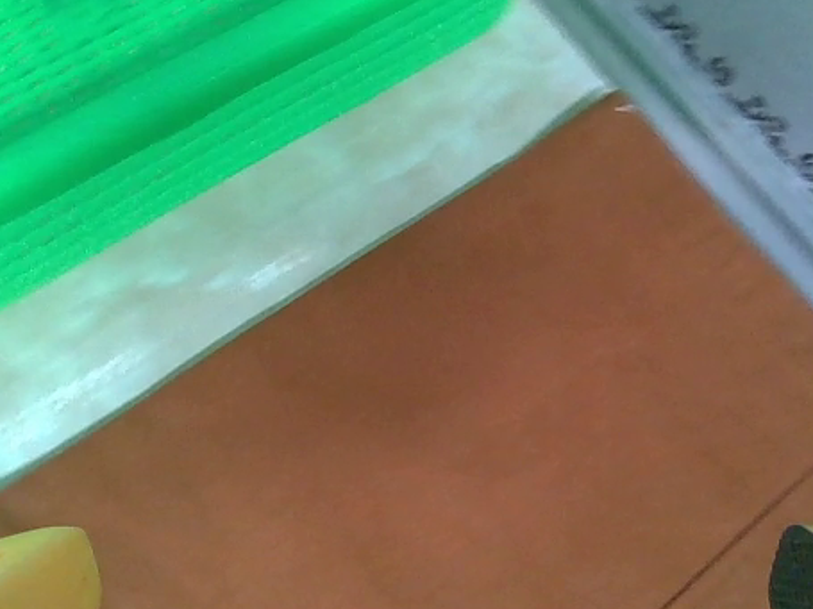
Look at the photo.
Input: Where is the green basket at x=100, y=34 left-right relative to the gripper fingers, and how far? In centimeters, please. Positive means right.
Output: -13.1
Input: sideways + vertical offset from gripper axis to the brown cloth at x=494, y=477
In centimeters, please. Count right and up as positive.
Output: (+1.9, -7.9)
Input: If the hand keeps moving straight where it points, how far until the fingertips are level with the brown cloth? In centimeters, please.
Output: 11.1
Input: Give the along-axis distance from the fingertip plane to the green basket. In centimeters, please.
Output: 22.2
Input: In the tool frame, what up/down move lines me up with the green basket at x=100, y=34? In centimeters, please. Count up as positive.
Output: +4.6
